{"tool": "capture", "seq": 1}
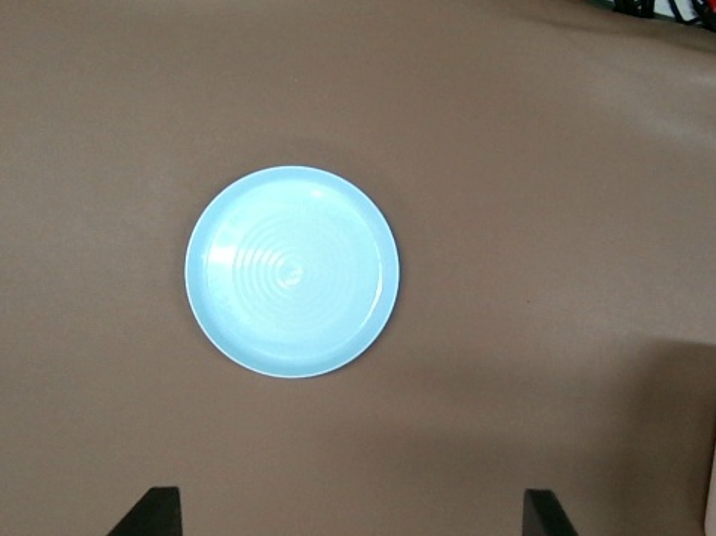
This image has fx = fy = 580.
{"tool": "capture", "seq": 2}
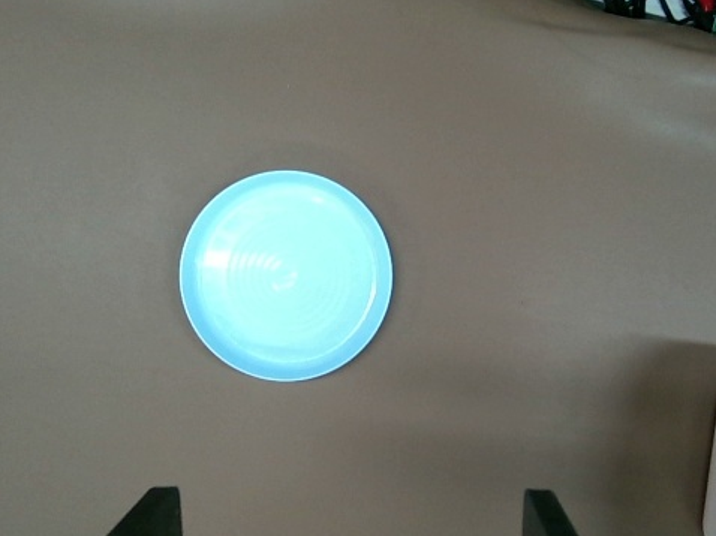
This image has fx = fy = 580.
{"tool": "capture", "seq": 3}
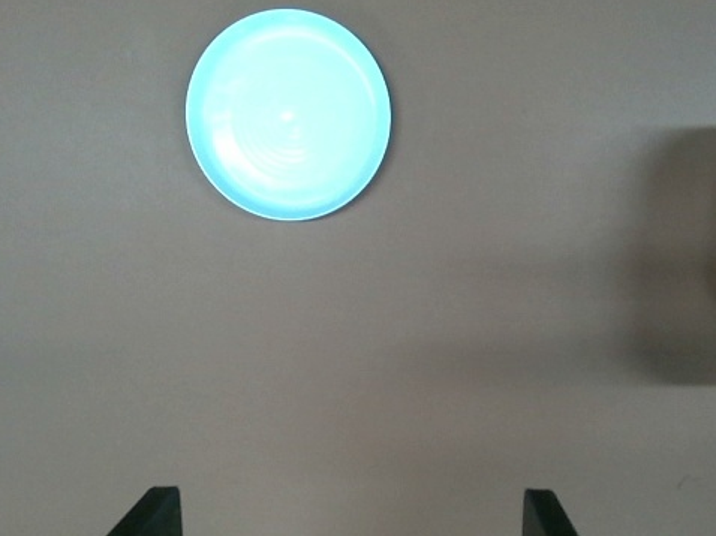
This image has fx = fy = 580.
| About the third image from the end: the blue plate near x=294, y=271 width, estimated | 18.5 cm. |
